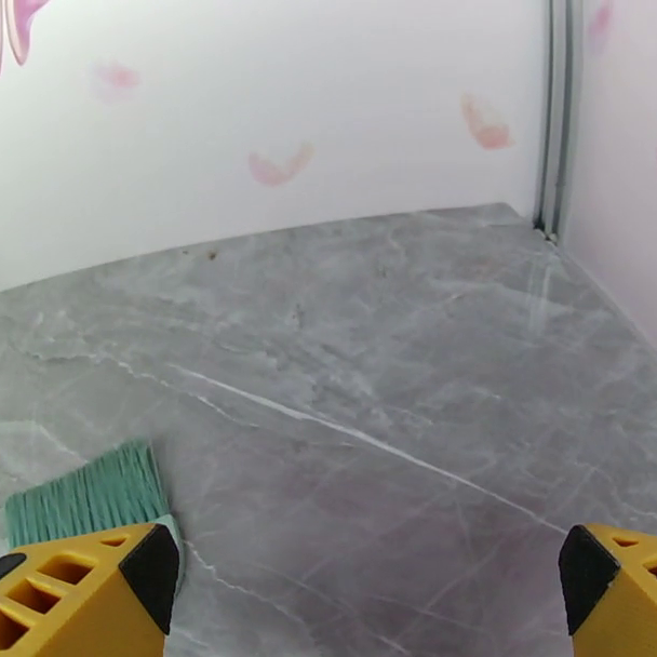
Left or right of the gripper: the teal-green brush at x=117, y=491? Left.
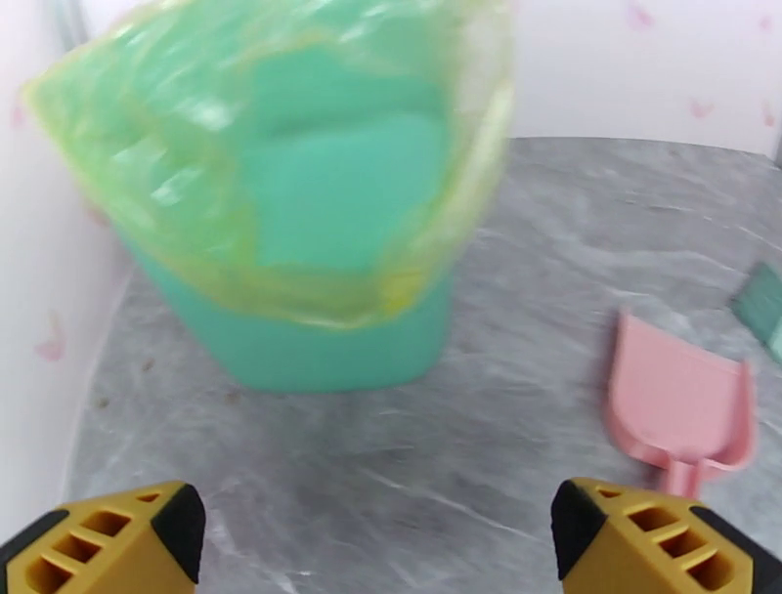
Left or right of the gripper: the dustpan at x=679, y=415? Right.
